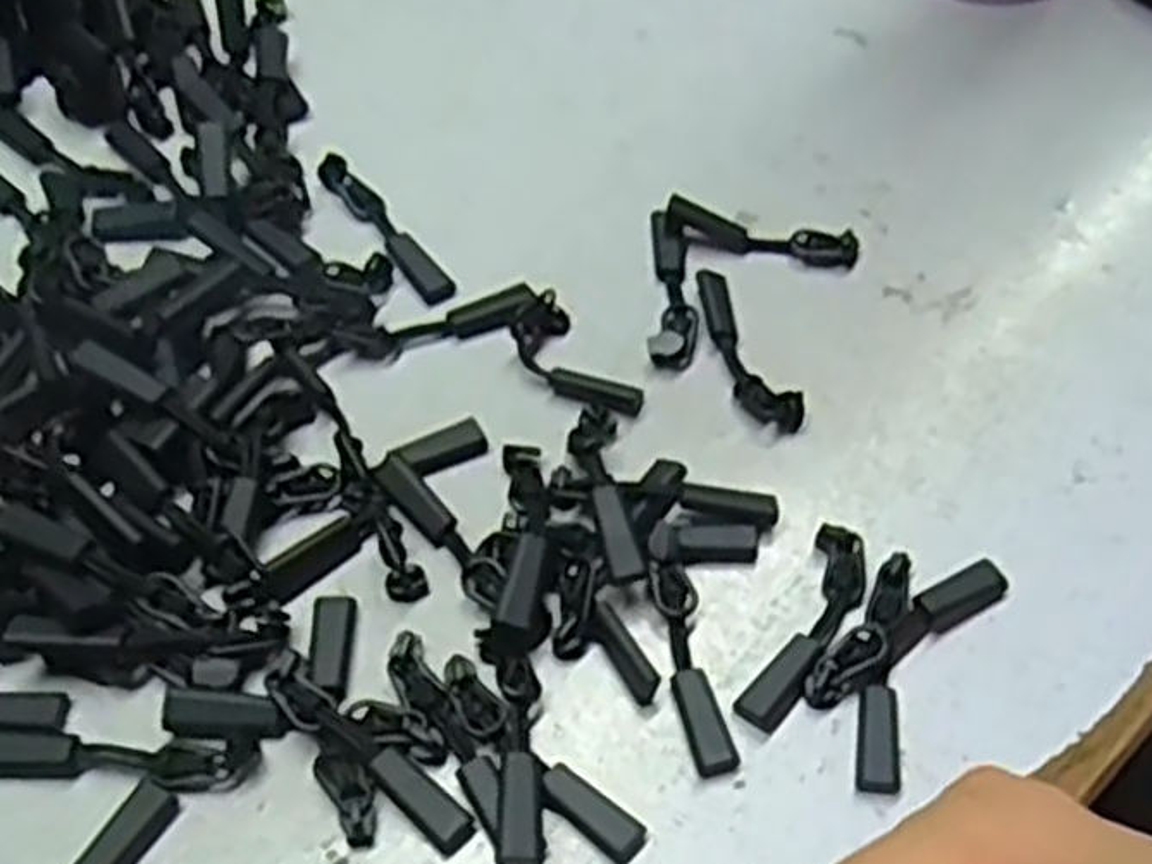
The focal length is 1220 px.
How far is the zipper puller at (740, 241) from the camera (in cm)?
34.1
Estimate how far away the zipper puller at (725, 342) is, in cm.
31.9
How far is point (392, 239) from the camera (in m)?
0.334
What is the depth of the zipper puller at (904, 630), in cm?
27.7
